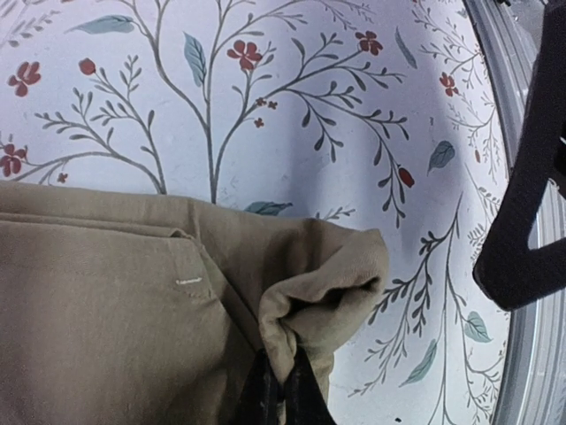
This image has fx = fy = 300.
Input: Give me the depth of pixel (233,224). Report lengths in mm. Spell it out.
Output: Ninety-seven millimetres
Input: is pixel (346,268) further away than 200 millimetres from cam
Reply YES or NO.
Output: NO
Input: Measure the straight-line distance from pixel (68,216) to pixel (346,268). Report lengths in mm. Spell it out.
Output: Eighty-two millimetres
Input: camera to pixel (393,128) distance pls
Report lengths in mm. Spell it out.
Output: One hundred thirty-six millimetres
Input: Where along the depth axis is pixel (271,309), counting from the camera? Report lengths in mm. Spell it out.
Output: Eighty millimetres
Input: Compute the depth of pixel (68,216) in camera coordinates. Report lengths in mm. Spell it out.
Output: Seventy-six millimetres
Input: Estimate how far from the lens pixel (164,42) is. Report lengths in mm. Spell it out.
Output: One hundred six millimetres
